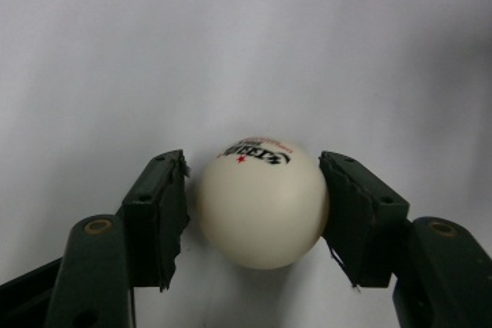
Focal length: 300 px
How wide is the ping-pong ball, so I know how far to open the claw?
3.3 centimeters
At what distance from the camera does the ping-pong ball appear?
6.8 centimeters
